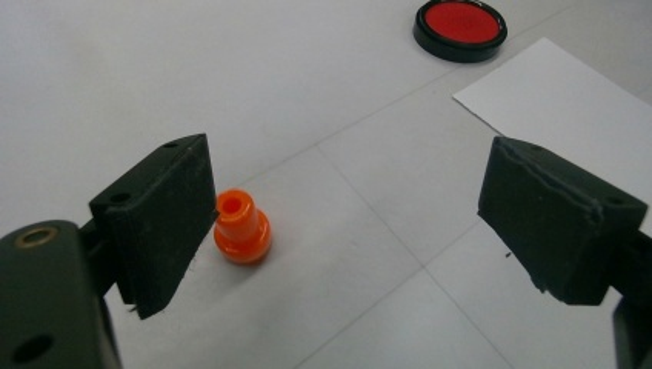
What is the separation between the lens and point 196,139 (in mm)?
94

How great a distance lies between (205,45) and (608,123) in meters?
0.28

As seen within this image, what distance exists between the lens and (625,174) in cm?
19.1

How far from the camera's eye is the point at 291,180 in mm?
180

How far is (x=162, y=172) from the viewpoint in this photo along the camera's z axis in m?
0.08

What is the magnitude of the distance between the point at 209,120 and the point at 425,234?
140mm

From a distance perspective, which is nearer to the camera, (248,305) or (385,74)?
(248,305)

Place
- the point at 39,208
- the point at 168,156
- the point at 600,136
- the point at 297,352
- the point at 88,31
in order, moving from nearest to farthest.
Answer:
the point at 168,156, the point at 297,352, the point at 39,208, the point at 600,136, the point at 88,31

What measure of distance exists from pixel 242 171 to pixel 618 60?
0.946 feet

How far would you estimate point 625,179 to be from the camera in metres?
0.19

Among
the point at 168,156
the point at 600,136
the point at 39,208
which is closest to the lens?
the point at 168,156

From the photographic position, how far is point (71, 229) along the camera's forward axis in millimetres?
65

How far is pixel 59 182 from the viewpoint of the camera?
17.5cm

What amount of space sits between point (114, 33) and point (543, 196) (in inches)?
11.45

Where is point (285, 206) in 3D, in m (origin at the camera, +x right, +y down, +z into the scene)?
(-0.020, 0.012, 0.172)

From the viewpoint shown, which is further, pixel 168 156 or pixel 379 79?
pixel 379 79

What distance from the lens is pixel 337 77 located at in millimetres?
227

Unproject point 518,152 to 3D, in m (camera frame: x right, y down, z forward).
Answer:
(0.050, -0.008, 0.085)

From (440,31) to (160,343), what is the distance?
0.842ft

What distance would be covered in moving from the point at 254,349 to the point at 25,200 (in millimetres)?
142

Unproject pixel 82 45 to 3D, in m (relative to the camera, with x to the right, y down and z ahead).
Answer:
(-0.174, -0.099, 0.237)

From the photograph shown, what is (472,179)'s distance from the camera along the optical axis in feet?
0.61

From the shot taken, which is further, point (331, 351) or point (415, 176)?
point (415, 176)
